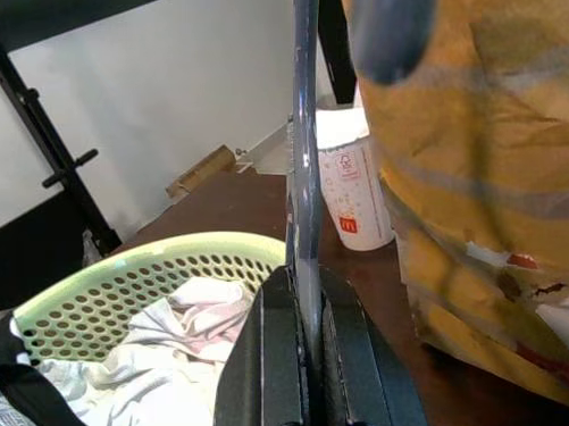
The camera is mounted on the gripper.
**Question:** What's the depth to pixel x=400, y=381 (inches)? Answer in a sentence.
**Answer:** Pixel x=400, y=381 is at a depth of 2.8 inches.

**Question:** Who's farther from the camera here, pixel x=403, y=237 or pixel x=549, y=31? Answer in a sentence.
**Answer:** Of pixel x=403, y=237 and pixel x=549, y=31, the one farther from the camera is pixel x=403, y=237.

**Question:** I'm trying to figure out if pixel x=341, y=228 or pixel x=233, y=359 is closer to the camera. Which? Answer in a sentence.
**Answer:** Looking at pixel x=341, y=228 and pixel x=233, y=359, the camera sits closer to pixel x=233, y=359.

